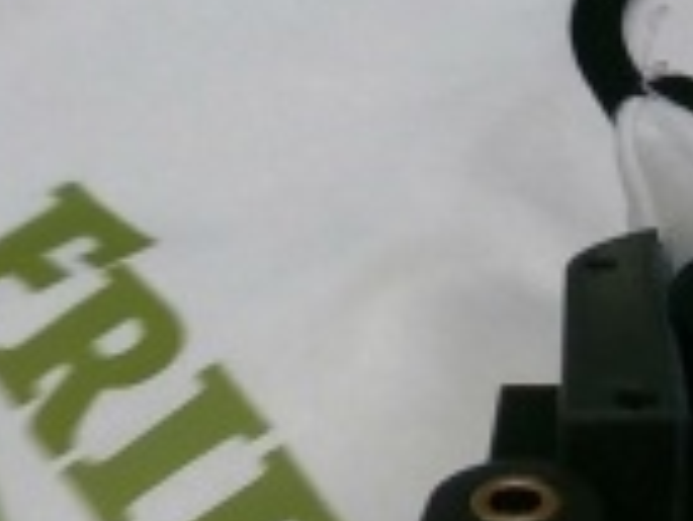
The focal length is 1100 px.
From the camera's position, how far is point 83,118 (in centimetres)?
19.7

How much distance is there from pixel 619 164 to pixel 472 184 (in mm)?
23

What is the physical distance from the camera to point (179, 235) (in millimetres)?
178

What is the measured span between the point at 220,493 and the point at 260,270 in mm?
36

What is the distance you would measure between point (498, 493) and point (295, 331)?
0.094 m

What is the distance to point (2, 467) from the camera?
157 millimetres

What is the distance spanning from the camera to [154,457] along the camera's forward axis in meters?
0.154

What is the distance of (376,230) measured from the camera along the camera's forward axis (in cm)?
17.2

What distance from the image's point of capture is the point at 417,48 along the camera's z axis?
19.5cm

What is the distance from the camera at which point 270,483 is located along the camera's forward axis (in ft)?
0.490

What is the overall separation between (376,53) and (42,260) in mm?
64

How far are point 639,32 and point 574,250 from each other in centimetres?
5.3

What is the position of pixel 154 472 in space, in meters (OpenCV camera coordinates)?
(-0.024, 0.028, 0.153)

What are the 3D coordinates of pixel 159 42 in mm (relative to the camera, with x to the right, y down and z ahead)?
(-32, -39, 206)

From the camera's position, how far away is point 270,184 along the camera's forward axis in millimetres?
181

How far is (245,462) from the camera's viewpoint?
152 millimetres

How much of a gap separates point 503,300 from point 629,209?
0.93 inches

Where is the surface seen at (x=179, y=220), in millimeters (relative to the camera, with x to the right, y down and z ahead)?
(-24, -6, 180)
